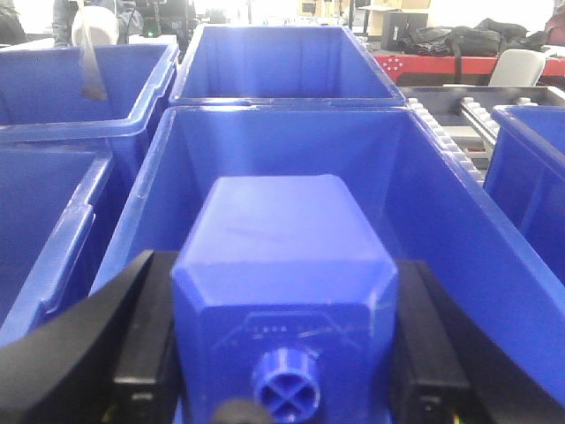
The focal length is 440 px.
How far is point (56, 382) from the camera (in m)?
0.062
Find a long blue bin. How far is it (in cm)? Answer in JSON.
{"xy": [430, 214], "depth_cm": 51.3}
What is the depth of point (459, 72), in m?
1.807
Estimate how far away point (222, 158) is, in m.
0.622
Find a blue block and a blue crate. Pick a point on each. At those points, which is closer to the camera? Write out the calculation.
Blue block: at (285, 273), depth ~ 7.8 cm
Blue crate: at (41, 79), depth ~ 76.3 cm
Comparison: 7.8 < 76.3
Closer to the camera: blue block
